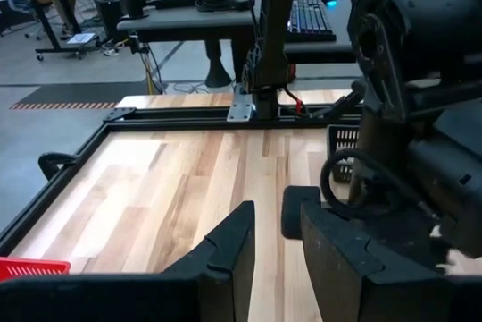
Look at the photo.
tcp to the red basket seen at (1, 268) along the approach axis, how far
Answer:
About 0.187 m
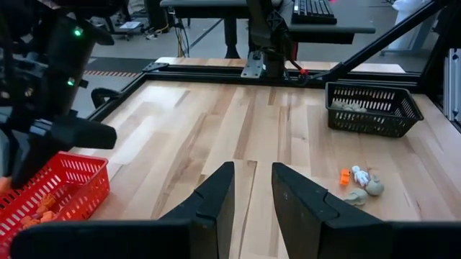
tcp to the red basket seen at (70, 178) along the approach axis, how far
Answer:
About 0.223 m
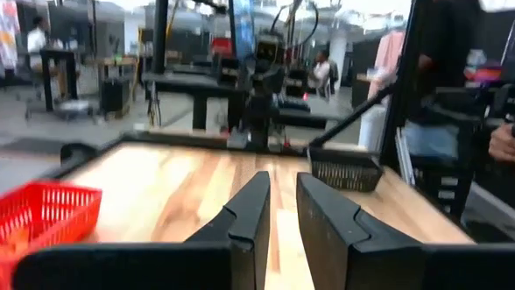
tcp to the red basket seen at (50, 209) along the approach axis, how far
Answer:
About 0.238 m
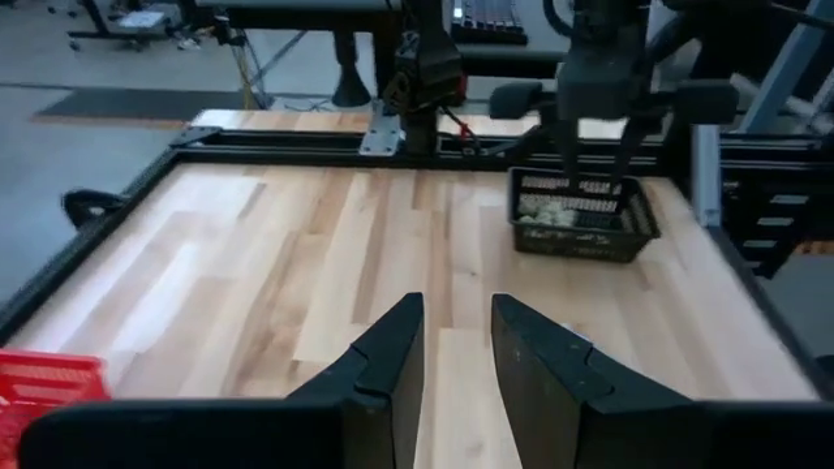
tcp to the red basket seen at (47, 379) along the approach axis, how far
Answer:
About 0.172 m
